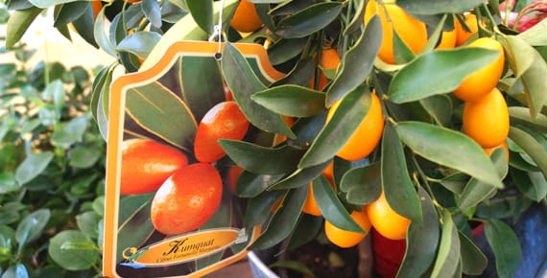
grip width for the glossy green leaf at (436, 72) = 0.023 m
the glossy green leaf at (436, 72) distance to camera = 0.397 m
longest extent of the glossy green leaf at (436, 72) = 0.060 m
